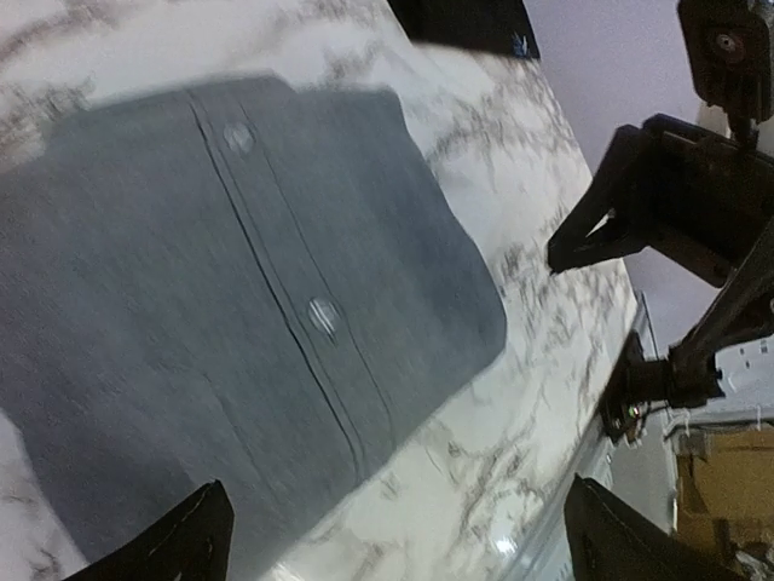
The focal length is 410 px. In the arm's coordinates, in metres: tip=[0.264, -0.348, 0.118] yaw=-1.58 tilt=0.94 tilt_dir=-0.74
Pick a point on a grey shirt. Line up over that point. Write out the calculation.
Grey shirt: pixel (248, 291)
Spot straight below the gripper: (238, 450)
Error right in the picture ≈ -0.008 m, after correcting for the viewing angle (in raw pixels, the point is right of the landing spot)
Error up in the picture ≈ 0.072 m
Picture right, in the arm's axes = (cos(yaw), sin(yaw)) = (cos(-1.58), sin(-1.58)) = (-0.009, -1.000)
Picture up, in the arm's axes = (-sin(yaw), cos(yaw)) = (1.000, -0.009)
Move = error right × picture right + error up × picture up = -0.008 × (-0.009, -1.000) + 0.072 × (1.000, -0.009) = (0.072, 0.007) m
New position = tip + move = (0.264, -0.348) + (0.072, 0.007) = (0.336, -0.341) m
Length of the move = √(0.072² + 0.007²) = 0.072 m
Lined up before the move (within 0.02 m)? 0.072 ≥ 0.02, so no
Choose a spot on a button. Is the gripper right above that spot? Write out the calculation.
Button: pixel (323, 315)
Spot straight below the gripper: (238, 450)
Error right in the picture ≈ 0.030 m
Error up in the picture ≈ 0.065 m
Picture right, in the arm's axes = (cos(yaw), sin(yaw)) = (cos(-1.58), sin(-1.58)) = (-0.009, -1.000)
Picture up, in the arm's axes = (-sin(yaw), cos(yaw)) = (1.000, -0.009)
Move = error right × picture right + error up × picture up = 0.030 × (-0.009, -1.000) + 0.065 × (1.000, -0.009) = (0.065, -0.031) m
New position = tip + move = (0.264, -0.348) + (0.065, -0.031) = (0.329, -0.379) m
Length of the move = √(0.065² + (-0.031)²) = 0.072 m
Lined up (within 0.02 m)? 0.072 ≥ 0.02, so no
